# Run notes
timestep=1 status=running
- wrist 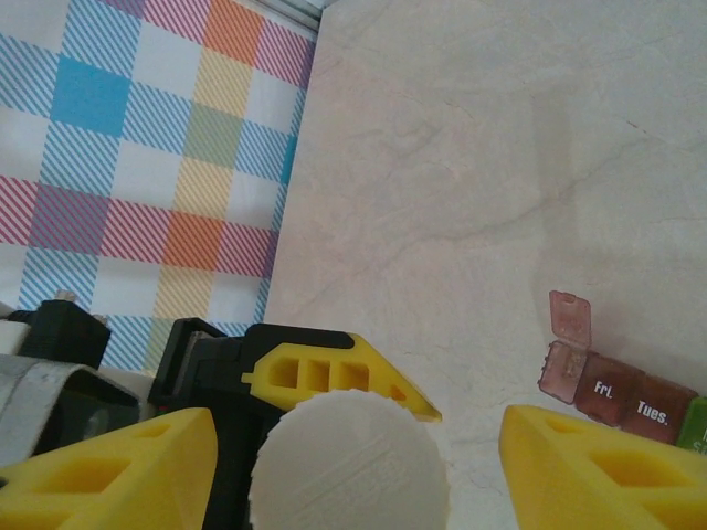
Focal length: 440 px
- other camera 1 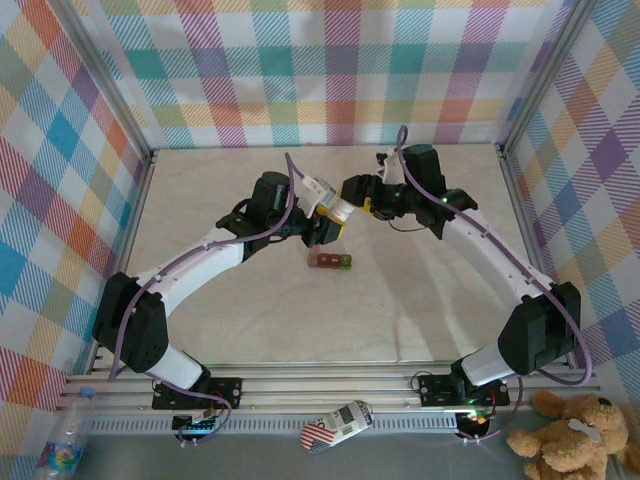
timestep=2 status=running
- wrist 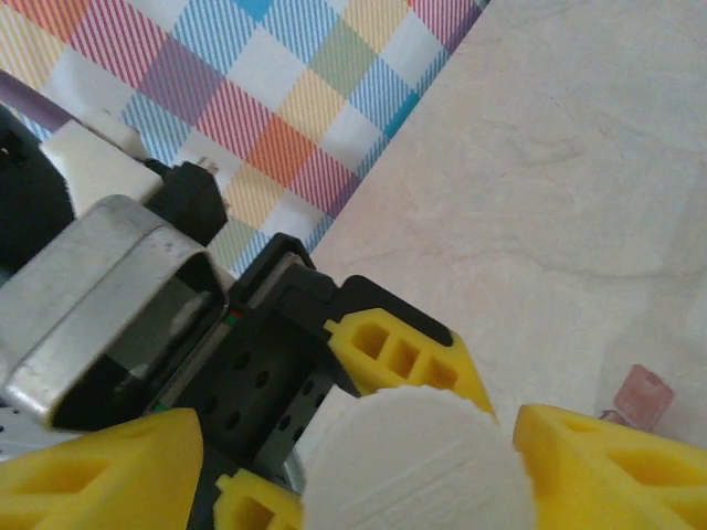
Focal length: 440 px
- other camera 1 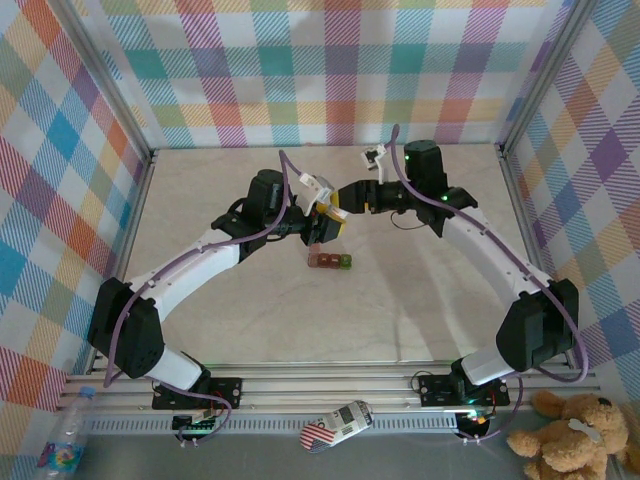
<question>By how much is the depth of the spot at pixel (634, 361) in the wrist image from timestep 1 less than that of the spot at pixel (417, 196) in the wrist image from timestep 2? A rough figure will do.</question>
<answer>0.30 m</answer>
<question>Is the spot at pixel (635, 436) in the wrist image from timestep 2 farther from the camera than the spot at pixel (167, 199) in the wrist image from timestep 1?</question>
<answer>no</answer>
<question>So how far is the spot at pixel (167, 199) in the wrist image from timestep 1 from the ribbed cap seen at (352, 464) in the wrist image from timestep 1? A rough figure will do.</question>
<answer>roughly 0.67 m</answer>
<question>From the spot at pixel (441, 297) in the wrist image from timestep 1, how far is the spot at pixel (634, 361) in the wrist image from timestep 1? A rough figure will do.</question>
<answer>roughly 0.17 m</answer>
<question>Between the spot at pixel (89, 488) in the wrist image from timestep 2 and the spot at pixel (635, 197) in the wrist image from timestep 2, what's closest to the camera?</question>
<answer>the spot at pixel (89, 488) in the wrist image from timestep 2</answer>
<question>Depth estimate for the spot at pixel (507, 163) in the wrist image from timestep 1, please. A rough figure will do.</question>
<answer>roughly 0.38 m</answer>
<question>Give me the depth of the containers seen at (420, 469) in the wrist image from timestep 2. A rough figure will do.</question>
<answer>roughly 0.08 m</answer>
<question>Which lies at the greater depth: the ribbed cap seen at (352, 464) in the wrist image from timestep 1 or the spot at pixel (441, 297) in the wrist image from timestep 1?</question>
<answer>the spot at pixel (441, 297) in the wrist image from timestep 1</answer>
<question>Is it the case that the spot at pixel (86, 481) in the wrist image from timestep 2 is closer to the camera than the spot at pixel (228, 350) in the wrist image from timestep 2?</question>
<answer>yes</answer>
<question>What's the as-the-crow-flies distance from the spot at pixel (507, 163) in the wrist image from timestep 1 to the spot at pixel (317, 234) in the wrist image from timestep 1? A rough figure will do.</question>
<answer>roughly 0.31 m</answer>
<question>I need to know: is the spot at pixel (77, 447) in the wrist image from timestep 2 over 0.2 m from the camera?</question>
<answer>no</answer>
